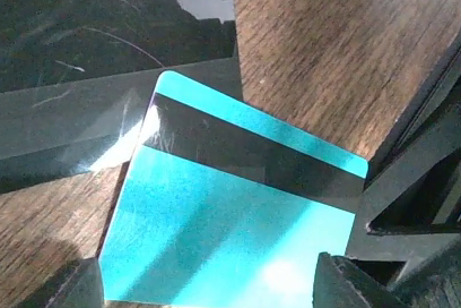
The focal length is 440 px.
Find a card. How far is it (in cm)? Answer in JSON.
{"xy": [235, 198], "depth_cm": 12.0}
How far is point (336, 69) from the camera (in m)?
0.140
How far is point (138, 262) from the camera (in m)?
0.104
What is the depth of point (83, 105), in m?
0.094
